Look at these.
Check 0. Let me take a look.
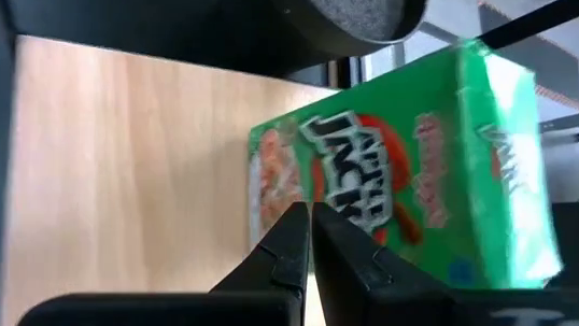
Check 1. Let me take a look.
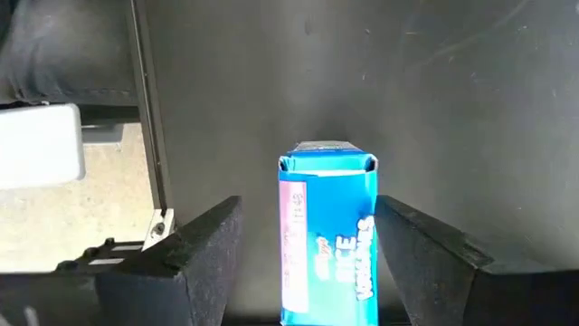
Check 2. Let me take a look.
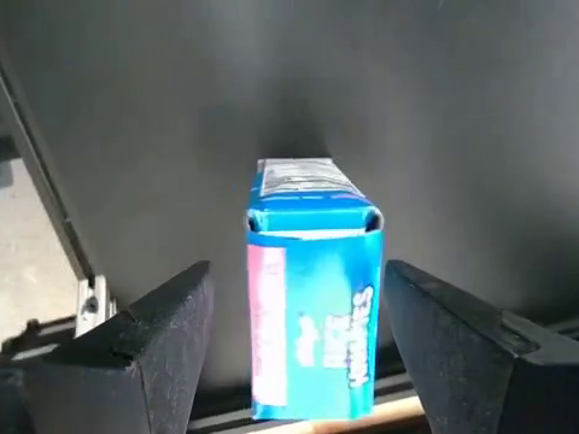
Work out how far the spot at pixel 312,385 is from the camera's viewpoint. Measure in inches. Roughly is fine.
roughly 5 in
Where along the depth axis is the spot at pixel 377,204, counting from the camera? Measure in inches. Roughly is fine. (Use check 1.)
roughly 4 in
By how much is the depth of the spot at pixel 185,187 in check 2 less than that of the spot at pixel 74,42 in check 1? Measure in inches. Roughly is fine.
8 in
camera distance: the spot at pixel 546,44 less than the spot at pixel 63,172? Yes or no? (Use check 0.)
no
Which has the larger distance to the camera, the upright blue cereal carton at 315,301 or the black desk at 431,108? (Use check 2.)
the black desk
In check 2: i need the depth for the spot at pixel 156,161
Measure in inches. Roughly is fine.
roughly 9 in
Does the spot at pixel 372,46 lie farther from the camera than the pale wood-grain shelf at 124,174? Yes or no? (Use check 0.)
yes
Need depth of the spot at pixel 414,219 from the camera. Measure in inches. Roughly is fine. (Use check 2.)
roughly 9 in
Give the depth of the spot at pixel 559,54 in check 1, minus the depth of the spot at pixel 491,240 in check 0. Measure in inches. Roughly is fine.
4 in
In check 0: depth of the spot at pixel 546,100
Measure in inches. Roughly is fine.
roughly 97 in
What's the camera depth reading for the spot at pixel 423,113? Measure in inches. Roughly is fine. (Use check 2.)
roughly 9 in
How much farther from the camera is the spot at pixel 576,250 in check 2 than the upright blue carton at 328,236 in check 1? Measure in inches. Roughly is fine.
5 in
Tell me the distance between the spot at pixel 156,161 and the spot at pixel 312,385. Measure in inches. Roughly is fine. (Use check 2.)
roughly 6 in
